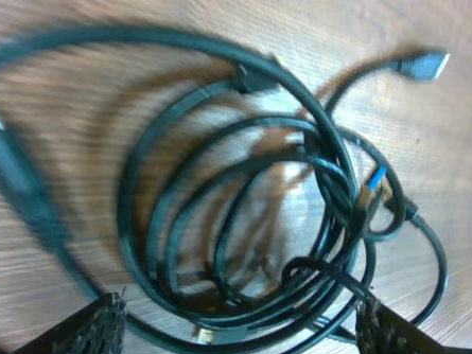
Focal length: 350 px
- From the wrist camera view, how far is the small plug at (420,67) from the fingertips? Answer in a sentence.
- The Euclidean distance from the gripper fingertips to the small plug at (420,67) is 8.9 inches.
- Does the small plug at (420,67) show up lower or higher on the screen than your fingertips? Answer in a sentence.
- The small plug at (420,67) is higher in the picture.
